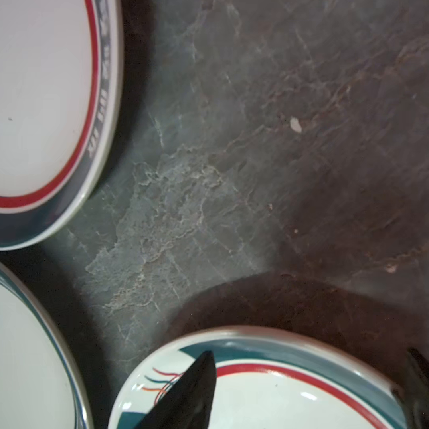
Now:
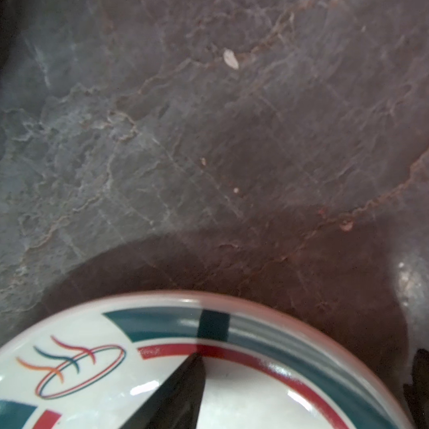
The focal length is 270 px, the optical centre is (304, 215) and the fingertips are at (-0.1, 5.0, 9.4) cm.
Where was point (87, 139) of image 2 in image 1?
[187, 185]
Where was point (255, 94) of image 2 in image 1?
[314, 153]
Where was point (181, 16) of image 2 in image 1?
[258, 92]
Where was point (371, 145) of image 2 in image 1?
[417, 199]
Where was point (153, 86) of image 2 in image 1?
[235, 146]
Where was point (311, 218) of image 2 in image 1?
[358, 259]
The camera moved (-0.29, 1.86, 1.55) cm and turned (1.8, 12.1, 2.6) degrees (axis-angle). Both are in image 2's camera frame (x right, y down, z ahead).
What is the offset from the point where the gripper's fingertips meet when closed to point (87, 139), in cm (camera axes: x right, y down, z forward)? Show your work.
In image 1: (187, 185)
Lens distortion: small
Corrected for the turn = (187, 185) rotated by (-1.8, -12.1, -2.6) degrees = (110, 198)
Shift in y = 198 − 139 = 59 px
Pixels from centre = 198 − 215 = -17 px
Depth = (focal length × move down − pixels from centre × move ahead) ÷ shift = (270 × 1.86 − (-17) × 1.55) ÷ 59 = (502.2 − (-26.35)) ÷ 59 = 528.55 ÷ 59 = 9.0 cm
Right of the camera = (x − centre x) × depth ÷ focal length = (87 − 304) × 9.0 ÷ 270 = -7.2 cm
Down from the camera = (y − centre y) × depth ÷ focal length = (139 − 215) × 9.0 ÷ 270 = -2.5 cm
Offset = (right, down, depth) − fingertips = (-7.2, -2.5, 9.0) − (-0.1, 5.0, 9.4) = (-7.1, -7.5, -0.4) cm
Is that point where the fingertips would close? no
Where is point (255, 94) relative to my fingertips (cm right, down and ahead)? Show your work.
In image 1: (314, 153)
Lens distortion: small
Corrected for the turn = (314, 153) rotated by (-1.8, -12.1, -2.6) degrees = (254, 162)
Shift in y = 162 − 94 = 68 px
Pixels from centre = 162 − 215 = -53 px
Depth = (focal length × move down − pixels from centre × move ahead) ÷ shift = (270 × 1.86 − (-53) × 1.55) ÷ 68 = (502.2 − (-82.15)) ÷ 68 = 584.35 ÷ 68 = 8.6 cm
Right of the camera ≈ -1.6 cm
Down from the camera ≈ -3.6 cm
Offset = (right, down, depth) − fingertips = (-1.6, -3.6, 8.6) − (-0.1, 5.0, 9.4) = (-1.5, -8.6, -0.8) cm
Is that point where the fingertips would close? no
